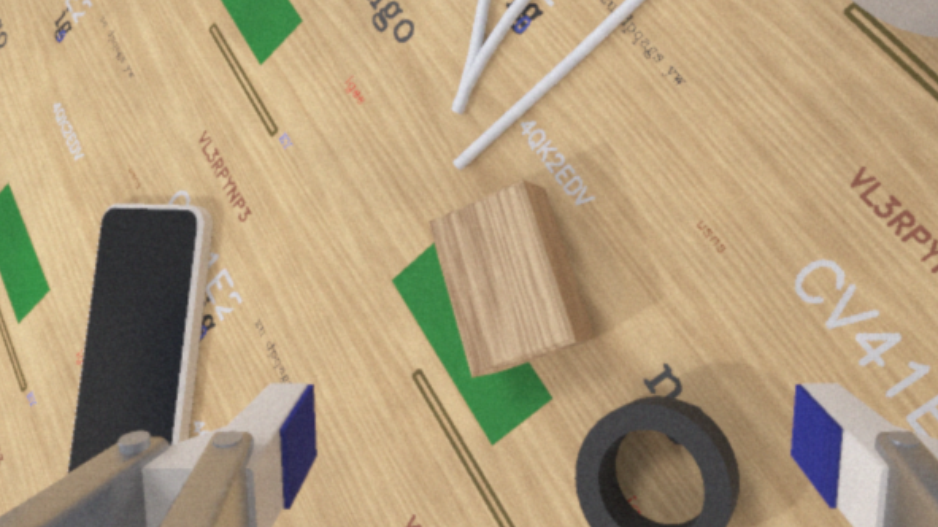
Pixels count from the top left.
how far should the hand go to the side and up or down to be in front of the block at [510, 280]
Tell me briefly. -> Go 0.9 cm left and 0.2 cm up.
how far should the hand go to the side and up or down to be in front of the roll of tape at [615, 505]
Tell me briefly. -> Go 2.4 cm right and 6.4 cm down.
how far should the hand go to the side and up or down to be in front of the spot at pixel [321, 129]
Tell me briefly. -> Go 9.0 cm left and 4.6 cm up.
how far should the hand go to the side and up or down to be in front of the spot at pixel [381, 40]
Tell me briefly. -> Go 6.3 cm left and 8.4 cm up.
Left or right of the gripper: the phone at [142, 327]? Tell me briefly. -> For the phone at [142, 327], it's left.
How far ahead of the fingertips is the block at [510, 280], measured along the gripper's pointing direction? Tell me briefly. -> The block at [510, 280]: 9.2 cm.
